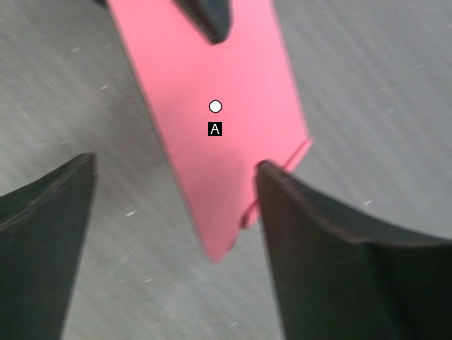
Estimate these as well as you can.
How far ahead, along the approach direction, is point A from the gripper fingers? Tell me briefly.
About 22 mm, forward only.
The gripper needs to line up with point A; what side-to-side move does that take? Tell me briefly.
It's 18 mm to the right.
